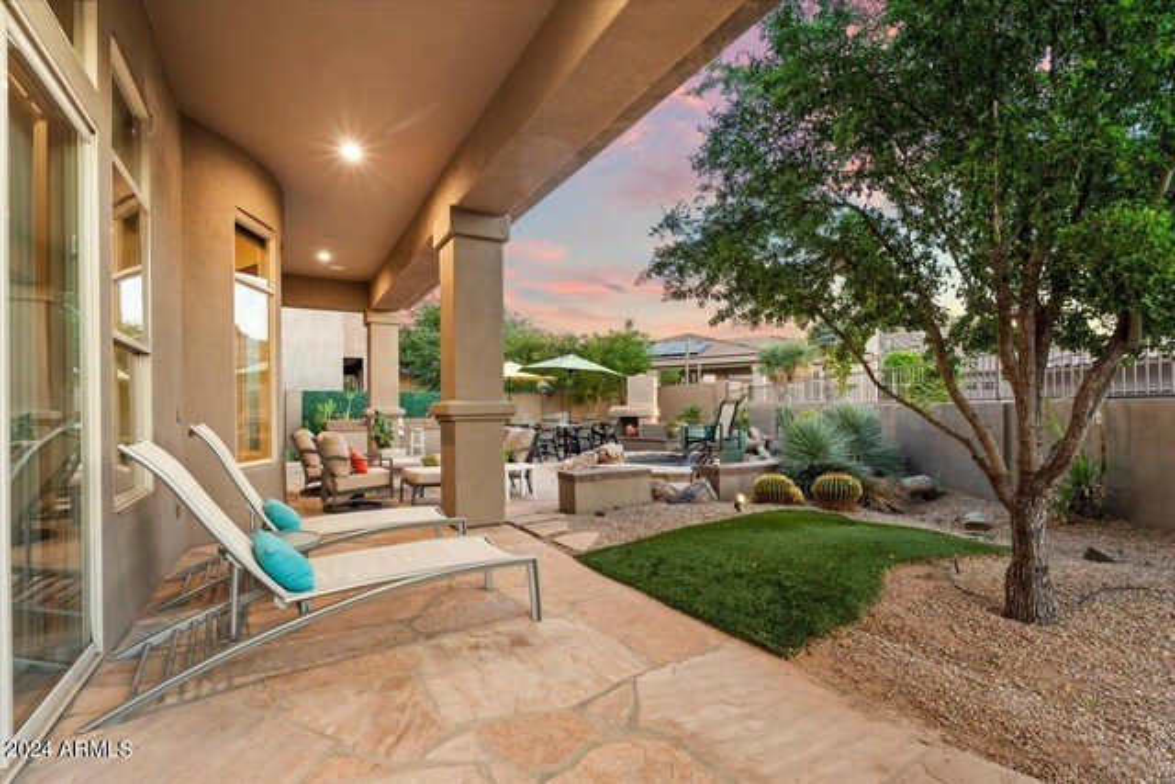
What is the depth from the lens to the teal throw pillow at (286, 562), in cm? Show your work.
Opposite edges: (251, 537), (314, 589)
Real span parallel to the image plane ≈ 35.3 cm
Span in pixels = √((314 - 251)² + (589 - 537)²) = 82 px
Focal length ≈ 550 px
Distance from the camera = focal length × real span / span in pixels = 550 × 35.3 / 82 = 236.8 cm
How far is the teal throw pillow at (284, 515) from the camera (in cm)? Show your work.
Opposite edges: (264, 514), (299, 515)
Real span parallel to the image plane ≈ 22.9 cm
Span in pixels = √((299 - 264)² + (515 - 514)²) = 35 px
Distance from the camera = focal length × real span / span in pixels = 550 × 22.9 / 35 = 359.9 cm
